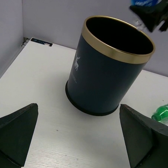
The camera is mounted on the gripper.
lateral correction for the bin at 104,82:
right
tool tip to the bin at 104,82 along axis:
0.21 meters
